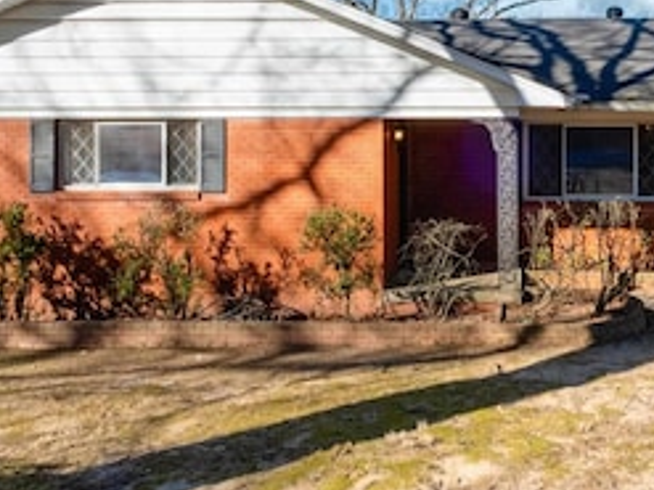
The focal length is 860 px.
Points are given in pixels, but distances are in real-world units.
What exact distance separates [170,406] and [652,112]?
769cm

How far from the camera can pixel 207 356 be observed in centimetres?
1024

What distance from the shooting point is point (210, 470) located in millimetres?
6514

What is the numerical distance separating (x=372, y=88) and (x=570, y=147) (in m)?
4.13

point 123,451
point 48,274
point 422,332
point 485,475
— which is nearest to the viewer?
point 485,475

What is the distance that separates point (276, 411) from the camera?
25.5 ft

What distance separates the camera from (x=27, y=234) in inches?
456

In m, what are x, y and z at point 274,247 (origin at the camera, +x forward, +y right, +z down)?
(11.36, -0.60, 0.00)

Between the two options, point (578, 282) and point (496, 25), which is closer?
point (578, 282)

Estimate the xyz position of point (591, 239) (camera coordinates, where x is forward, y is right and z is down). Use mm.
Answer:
(13029, 4101, -56)

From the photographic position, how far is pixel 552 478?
5.76 meters

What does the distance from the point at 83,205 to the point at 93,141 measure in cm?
81

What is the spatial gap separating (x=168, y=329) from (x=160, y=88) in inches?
116

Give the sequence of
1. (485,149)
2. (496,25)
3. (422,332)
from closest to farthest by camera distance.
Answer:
(422,332) → (485,149) → (496,25)

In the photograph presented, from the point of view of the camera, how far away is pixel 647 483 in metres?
5.53

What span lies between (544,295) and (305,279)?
9.85 feet

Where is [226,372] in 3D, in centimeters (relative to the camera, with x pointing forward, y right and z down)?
(942, -94, 124)

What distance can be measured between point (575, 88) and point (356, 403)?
6784 mm

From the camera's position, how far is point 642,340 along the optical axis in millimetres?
9412

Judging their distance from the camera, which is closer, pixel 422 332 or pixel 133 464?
pixel 133 464

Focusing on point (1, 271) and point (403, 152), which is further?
point (403, 152)

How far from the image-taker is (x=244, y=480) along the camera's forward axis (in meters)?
6.23

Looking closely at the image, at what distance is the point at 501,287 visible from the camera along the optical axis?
1104 centimetres
